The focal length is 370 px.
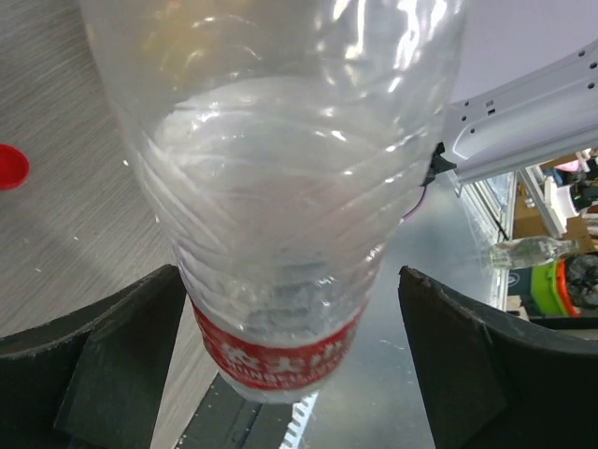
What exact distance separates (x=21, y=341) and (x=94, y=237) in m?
0.253

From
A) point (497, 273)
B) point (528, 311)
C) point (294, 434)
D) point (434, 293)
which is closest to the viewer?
point (434, 293)

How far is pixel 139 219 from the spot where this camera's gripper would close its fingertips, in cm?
22.8

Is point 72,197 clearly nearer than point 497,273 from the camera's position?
Yes

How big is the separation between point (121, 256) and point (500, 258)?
32.86 inches

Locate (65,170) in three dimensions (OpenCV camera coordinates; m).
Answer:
(-0.190, -0.045, 0.295)

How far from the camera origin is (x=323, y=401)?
426mm

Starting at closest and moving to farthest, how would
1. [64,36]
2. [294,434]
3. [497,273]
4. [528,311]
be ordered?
[64,36] → [294,434] → [497,273] → [528,311]

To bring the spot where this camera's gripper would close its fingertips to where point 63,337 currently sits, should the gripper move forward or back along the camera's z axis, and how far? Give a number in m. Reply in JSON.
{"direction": "back", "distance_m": 0.073}

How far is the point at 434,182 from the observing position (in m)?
0.757

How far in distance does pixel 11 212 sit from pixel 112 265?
0.259 ft

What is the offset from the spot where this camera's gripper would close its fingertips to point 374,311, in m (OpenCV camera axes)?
(0.110, 0.103, 0.377)

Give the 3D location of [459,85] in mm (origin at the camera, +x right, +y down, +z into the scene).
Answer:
(321, -284, 734)

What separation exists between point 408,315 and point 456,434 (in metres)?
0.045

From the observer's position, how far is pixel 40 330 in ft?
0.268

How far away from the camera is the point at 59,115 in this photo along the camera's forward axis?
11.83 inches

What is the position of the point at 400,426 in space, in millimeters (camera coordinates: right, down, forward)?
(141, 281, 512)

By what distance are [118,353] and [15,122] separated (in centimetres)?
27.7

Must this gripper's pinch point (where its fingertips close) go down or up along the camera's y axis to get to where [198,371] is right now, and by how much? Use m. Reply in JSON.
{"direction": "down", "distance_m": 0.114}

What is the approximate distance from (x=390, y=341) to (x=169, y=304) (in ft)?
1.529

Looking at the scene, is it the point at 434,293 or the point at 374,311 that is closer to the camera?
the point at 434,293

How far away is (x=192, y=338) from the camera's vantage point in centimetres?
33.7

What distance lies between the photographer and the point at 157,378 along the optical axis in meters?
0.119

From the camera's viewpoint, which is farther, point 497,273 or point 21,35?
point 497,273

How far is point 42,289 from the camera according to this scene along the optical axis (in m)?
0.267

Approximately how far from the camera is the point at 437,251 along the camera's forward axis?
0.699 meters

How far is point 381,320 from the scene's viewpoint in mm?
534
